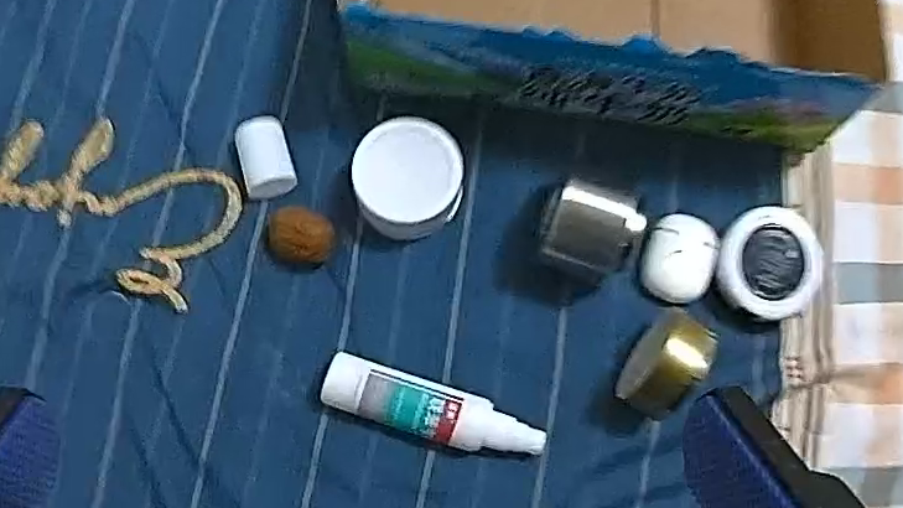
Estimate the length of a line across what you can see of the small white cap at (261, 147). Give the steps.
Physical span ~ 5.2 cm
Endpoints: (254, 118), (274, 197)
Span in the image = sqrt((274 - 254)**2 + (197 - 118)**2) = 81 px
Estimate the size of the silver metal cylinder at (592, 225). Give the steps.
Physical span ~ 5.2 cm
Endpoints: (577, 275), (604, 189)
Span in the image = sqrt((604 - 577)**2 + (275 - 189)**2) = 90 px
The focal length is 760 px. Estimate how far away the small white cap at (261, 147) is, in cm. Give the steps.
Depth = focal length * physical span / span in the image = 760 * 5.2 / 81 = 48.8 cm
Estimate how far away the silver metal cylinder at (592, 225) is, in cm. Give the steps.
Depth = focal length * physical span / span in the image = 760 * 5.2 / 90 = 43.9 cm
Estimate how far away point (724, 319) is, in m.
0.438
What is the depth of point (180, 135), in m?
0.501
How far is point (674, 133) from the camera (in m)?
0.483
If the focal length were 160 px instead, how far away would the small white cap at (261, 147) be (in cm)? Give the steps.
Depth = focal length * physical span / span in the image = 160 * 5.2 / 81 = 10.3 cm
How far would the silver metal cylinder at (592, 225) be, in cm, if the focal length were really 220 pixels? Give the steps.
Depth = focal length * physical span / span in the image = 220 * 5.2 / 90 = 12.7 cm
